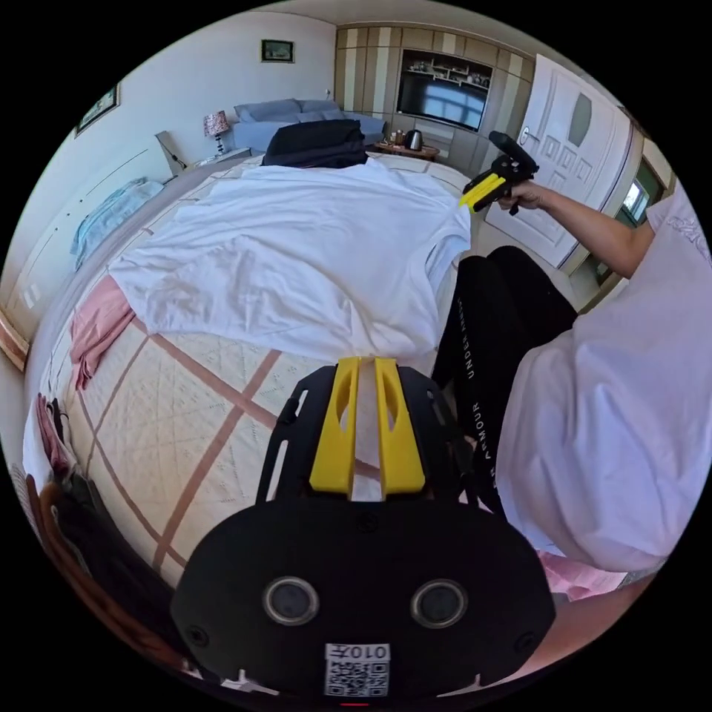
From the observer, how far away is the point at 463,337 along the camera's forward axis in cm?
37.7

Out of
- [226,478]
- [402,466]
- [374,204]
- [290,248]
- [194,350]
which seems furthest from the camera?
[374,204]

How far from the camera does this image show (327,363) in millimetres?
201

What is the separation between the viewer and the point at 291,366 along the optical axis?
0.644 ft

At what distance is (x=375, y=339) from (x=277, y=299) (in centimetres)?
12.5

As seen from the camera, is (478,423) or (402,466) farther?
(478,423)

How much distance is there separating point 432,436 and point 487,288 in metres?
0.429

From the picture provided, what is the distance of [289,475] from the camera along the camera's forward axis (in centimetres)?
6.3

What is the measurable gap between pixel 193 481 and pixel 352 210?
1.531 feet

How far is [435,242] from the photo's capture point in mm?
310

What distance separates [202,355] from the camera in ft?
0.631

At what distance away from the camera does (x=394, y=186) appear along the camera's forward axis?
405 mm

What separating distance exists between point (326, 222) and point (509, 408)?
1.357 feet

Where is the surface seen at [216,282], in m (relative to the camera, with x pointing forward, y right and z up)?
(0.240, -0.198, 0.113)

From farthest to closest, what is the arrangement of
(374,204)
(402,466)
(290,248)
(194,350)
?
(374,204)
(290,248)
(194,350)
(402,466)

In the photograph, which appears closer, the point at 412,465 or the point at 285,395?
the point at 412,465

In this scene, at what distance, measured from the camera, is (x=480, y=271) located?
397 mm

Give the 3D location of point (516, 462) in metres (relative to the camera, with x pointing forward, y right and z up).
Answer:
(0.205, 0.205, -0.128)

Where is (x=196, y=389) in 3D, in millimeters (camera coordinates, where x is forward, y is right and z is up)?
(176, -167, -27)

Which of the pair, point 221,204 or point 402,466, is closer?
point 402,466

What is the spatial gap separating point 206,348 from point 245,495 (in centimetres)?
15.8

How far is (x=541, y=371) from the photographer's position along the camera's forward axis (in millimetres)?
217

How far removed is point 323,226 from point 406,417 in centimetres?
33.7
